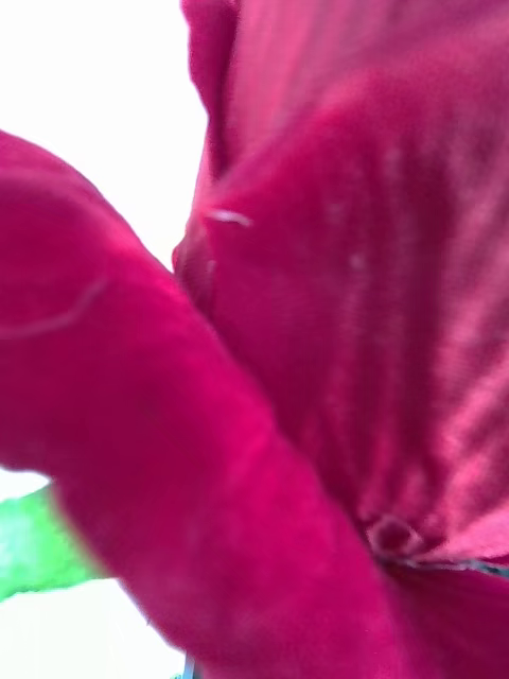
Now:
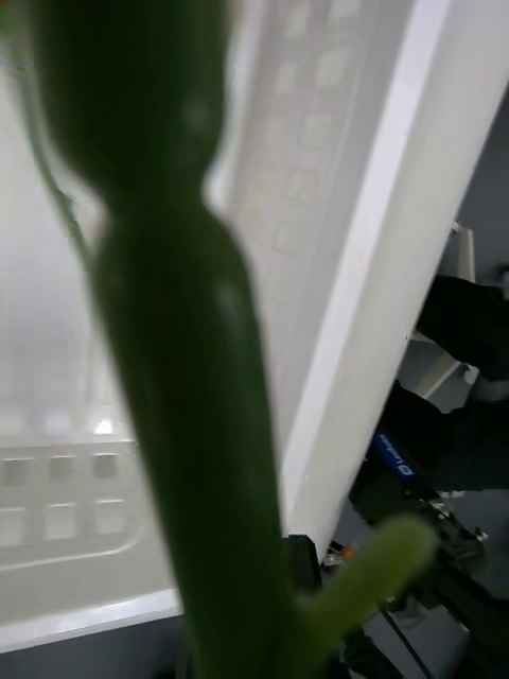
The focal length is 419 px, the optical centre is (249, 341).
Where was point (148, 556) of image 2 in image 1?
out of view
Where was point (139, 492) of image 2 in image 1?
out of view
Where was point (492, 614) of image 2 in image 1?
out of view
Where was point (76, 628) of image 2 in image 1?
out of view
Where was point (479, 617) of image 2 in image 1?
out of view
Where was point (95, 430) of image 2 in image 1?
out of view
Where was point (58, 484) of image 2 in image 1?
out of view
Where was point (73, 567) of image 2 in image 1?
out of view
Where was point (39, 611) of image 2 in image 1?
out of view
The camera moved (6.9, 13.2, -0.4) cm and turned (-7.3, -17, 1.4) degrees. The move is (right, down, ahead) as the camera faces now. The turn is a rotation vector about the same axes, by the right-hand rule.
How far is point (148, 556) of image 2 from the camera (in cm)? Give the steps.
In image 1: out of view, so can't triangulate
Depth by eye ≈ 21.8 cm
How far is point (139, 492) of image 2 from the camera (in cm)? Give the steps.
In image 1: out of view, so can't triangulate
Depth by eye ≈ 25.4 cm
